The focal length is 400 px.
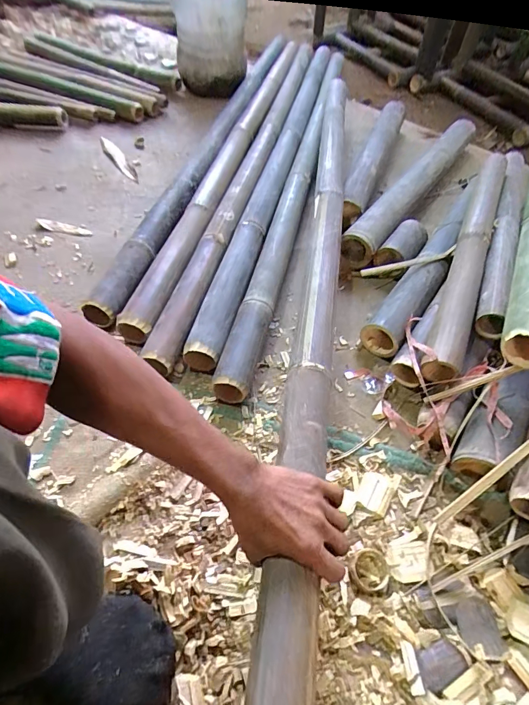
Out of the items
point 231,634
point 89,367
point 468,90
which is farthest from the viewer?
point 468,90

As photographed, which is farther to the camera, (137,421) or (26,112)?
(26,112)

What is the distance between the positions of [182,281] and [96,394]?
0.421m

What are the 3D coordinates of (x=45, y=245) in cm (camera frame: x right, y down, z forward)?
(-47.1, -22.9, 86.5)

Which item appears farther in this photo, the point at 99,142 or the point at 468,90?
the point at 468,90

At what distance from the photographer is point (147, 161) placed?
107.5 cm

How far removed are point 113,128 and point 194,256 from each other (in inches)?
22.98

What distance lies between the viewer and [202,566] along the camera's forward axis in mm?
503

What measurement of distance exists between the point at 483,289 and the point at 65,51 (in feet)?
4.334

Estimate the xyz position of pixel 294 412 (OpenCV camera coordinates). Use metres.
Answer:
(0.038, 0.078, 0.522)

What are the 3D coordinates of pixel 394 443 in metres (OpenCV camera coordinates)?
(0.202, 0.141, 0.625)

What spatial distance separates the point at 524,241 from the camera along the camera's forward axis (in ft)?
2.424

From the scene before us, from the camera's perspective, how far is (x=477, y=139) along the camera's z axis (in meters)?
1.761

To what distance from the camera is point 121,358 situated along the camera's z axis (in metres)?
0.356

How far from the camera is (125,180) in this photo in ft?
3.245

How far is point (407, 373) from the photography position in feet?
2.208

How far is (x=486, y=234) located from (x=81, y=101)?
110.8 centimetres

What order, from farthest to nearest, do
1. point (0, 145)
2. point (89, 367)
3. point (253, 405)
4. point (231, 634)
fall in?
point (0, 145), point (253, 405), point (231, 634), point (89, 367)

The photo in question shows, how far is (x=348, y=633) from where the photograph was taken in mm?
468

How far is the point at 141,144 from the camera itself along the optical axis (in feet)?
3.533

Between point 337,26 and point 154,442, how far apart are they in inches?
100.08

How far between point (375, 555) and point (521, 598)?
175mm

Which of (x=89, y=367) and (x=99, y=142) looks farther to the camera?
(x=99, y=142)
